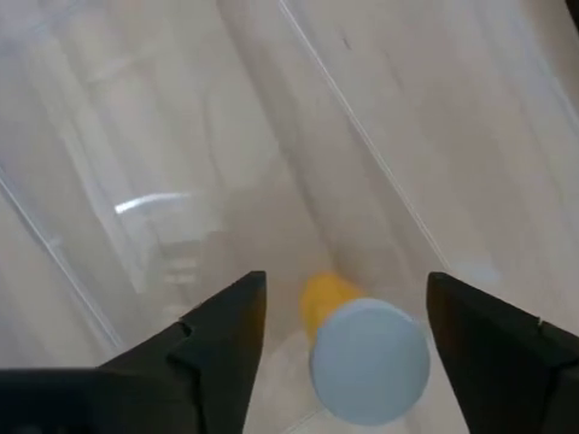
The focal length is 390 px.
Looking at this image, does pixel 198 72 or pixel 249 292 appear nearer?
pixel 249 292

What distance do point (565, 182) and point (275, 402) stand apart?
0.148m

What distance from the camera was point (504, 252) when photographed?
154 mm

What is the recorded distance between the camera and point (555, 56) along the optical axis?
0.154 meters

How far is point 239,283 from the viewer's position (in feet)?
0.314

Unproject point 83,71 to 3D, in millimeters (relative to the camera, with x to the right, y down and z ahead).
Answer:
(-74, -53, 146)

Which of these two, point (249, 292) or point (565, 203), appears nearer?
point (249, 292)

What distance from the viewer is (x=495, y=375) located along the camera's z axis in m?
0.072

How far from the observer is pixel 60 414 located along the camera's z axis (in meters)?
0.037

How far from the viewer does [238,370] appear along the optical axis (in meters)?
0.079

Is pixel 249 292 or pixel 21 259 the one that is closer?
pixel 249 292

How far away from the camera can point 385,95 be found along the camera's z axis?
0.152m

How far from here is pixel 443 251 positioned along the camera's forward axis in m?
0.153

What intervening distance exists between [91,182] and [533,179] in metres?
0.173

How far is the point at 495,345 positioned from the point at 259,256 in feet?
0.307

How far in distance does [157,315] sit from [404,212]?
0.102 meters

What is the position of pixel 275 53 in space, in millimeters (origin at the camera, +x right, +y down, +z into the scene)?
(-5, -62, 150)

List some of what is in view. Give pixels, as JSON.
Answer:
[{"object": "clear plastic bin", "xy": [89, 181]}]
